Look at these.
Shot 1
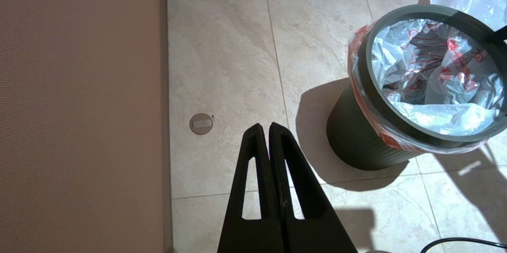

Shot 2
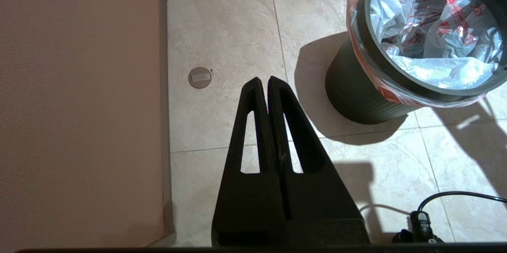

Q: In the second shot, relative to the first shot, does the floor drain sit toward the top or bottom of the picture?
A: top
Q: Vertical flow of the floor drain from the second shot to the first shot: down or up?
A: down
